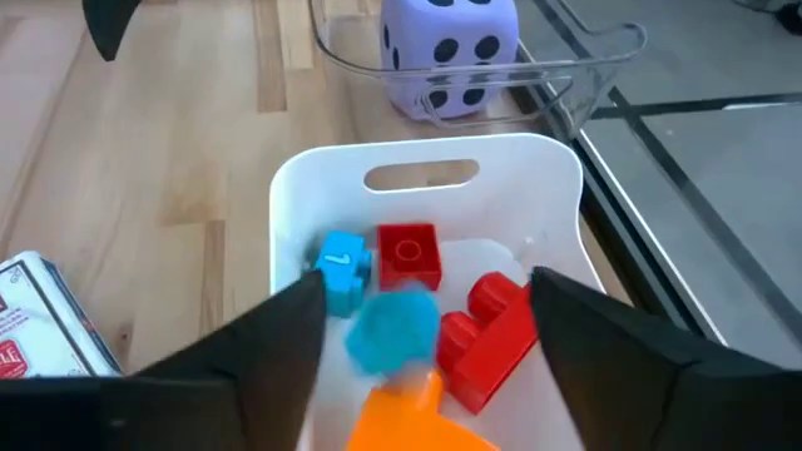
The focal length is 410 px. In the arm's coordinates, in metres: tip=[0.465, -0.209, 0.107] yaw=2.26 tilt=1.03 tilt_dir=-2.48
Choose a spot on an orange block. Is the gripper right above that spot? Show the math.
Orange block: pixel (404, 420)
Where the gripper would land: (417, 381)
Gap right in the image ≈ -0.006 m
Gap up in the image ≈ -0.015 m
Image right, in the arm's axes = (cos(yaw), sin(yaw)) = (cos(2.26), sin(2.26)) = (-0.636, 0.772)
Image up, in the arm's axes = (-sin(yaw), cos(yaw)) = (-0.772, -0.636)
Move = gap right × image right + gap up × image up = -0.006 × (-0.636, 0.772) + (-0.015) × (-0.772, -0.636) = (0.015, 0.005) m
Goal = tip + move = (0.465, -0.209) + (0.015, 0.005) = (0.480, -0.204) m
Distance to move = √(0.015² + 0.005²) = 0.016 m
Lined up (within 0.02 m)? 0.016 < 0.02, so yes
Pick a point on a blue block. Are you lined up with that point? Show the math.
Blue block: pixel (341, 266)
Where the gripper would land: (417, 381)
Gap right in the image ≈ -0.035 m
Gap up in the image ≈ 0.053 m
Image right, in the arm's axes = (cos(yaw), sin(yaw)) = (cos(2.26), sin(2.26)) = (-0.636, 0.772)
Image up, in the arm's axes = (-sin(yaw), cos(yaw)) = (-0.772, -0.636)
Move = gap right × image right + gap up × image up = -0.035 × (-0.636, 0.772) + 0.053 × (-0.772, -0.636) = (-0.019, -0.061) m
Goal = tip + move = (0.465, -0.209) + (-0.019, -0.061) = (0.446, -0.270) m
Distance to move = √((-0.019)² + (-0.061)²) = 0.064 m
Lined up (within 0.02 m)? 0.064 ≥ 0.02, so no
